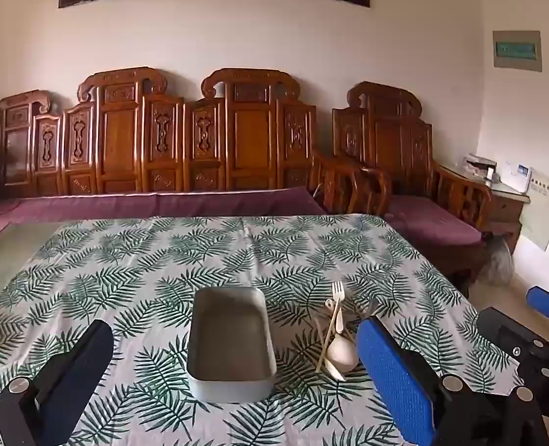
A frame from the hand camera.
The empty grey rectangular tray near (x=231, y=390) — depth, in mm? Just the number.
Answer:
349
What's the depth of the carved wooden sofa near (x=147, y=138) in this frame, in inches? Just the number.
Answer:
56.5
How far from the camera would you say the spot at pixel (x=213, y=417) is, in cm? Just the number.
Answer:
33.8
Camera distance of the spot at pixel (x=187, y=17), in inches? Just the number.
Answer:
51.2
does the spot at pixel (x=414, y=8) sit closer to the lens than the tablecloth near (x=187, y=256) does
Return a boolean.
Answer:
False
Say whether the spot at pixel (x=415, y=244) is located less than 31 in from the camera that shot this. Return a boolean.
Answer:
False
